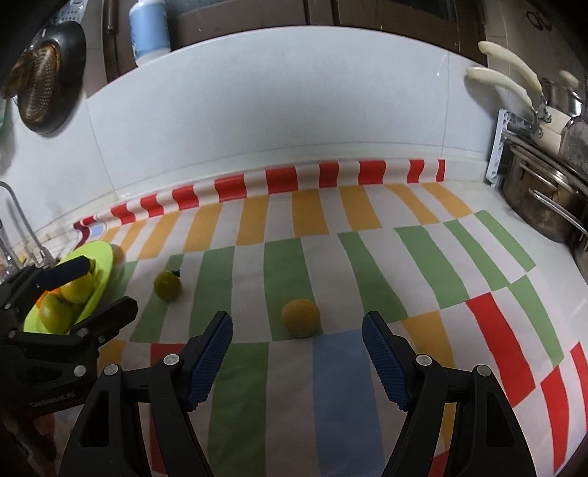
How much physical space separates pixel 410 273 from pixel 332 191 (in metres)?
0.172

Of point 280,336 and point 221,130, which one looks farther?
point 221,130

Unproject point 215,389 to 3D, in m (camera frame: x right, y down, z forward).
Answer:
(-0.055, 0.103, 0.124)

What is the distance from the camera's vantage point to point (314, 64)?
0.779 ft

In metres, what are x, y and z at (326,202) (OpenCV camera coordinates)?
(0.042, -0.048, 0.297)

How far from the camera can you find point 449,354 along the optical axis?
123 millimetres

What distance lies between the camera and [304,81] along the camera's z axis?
0.831ft

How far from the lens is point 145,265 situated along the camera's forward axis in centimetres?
23.3

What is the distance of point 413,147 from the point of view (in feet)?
1.040

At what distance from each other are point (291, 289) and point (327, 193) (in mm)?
171

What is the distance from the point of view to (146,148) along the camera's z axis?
0.918ft

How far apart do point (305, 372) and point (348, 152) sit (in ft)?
0.970

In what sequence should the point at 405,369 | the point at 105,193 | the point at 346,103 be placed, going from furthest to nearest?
the point at 105,193, the point at 346,103, the point at 405,369

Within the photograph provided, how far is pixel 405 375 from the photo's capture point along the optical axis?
6.1 centimetres

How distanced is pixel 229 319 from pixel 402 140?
35.3 centimetres

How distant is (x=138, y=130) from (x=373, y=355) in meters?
0.390

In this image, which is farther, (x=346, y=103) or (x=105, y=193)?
(x=105, y=193)

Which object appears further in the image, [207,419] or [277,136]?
[277,136]

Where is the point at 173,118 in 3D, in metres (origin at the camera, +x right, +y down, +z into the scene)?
(-0.173, -0.175, 0.261)

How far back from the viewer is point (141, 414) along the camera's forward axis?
0.101 meters

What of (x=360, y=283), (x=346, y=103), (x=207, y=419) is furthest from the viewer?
(x=346, y=103)

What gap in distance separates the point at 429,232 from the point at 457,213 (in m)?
0.073

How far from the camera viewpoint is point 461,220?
0.239 m
